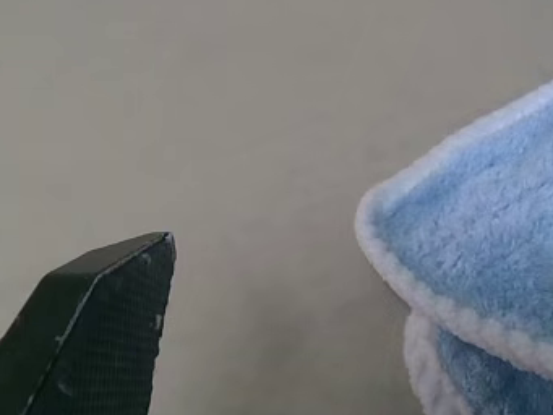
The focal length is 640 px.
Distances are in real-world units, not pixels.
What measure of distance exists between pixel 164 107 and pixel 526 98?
104mm

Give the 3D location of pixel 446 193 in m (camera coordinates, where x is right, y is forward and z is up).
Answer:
(0.041, 0.152, 0.003)

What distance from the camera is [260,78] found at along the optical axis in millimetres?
195

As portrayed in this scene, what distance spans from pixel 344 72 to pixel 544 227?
81 millimetres

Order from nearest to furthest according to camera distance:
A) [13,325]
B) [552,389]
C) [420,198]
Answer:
[13,325] < [552,389] < [420,198]

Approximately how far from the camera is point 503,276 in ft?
0.432

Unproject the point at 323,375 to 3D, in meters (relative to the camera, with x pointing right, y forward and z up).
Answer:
(0.010, 0.135, -0.035)

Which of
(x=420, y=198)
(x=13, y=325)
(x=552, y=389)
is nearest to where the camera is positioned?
(x=13, y=325)

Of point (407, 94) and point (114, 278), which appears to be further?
point (407, 94)

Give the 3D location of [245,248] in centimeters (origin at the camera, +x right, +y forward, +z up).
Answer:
(-0.7, 15.7, -1.0)

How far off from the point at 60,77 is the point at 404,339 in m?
0.139

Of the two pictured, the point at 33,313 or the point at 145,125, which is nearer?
the point at 33,313

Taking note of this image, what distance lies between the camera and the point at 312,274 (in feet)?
0.493

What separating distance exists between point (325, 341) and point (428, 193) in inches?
1.73

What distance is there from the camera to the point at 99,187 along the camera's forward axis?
0.175 metres

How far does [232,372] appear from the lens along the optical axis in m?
0.137

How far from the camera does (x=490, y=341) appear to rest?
122mm

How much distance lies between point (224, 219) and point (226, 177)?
14mm

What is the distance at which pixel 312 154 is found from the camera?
0.173 metres

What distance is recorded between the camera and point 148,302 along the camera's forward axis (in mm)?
92

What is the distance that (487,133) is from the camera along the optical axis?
163 mm

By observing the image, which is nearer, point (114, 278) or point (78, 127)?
point (114, 278)
